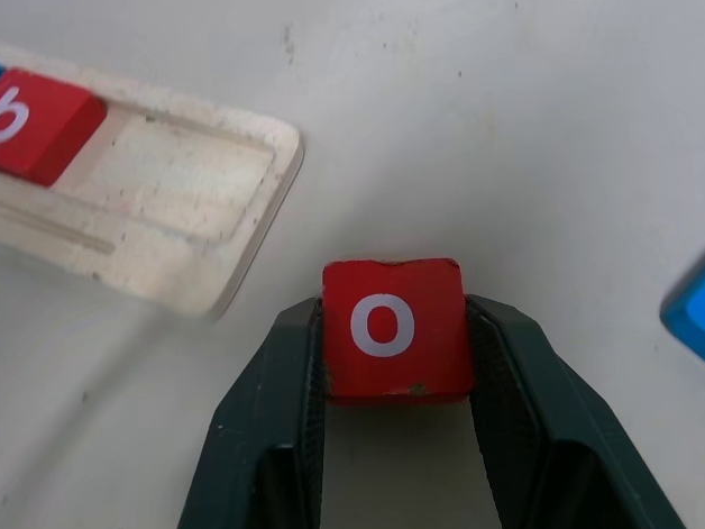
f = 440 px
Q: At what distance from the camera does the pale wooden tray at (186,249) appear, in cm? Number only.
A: 10.8
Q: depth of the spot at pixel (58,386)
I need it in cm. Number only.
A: 10.1
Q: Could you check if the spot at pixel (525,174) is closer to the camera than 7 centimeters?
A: no
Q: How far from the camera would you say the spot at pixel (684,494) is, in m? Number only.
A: 0.086
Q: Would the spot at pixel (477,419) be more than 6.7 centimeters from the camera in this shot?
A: yes
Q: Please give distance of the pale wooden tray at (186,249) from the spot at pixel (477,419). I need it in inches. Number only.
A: 3.0
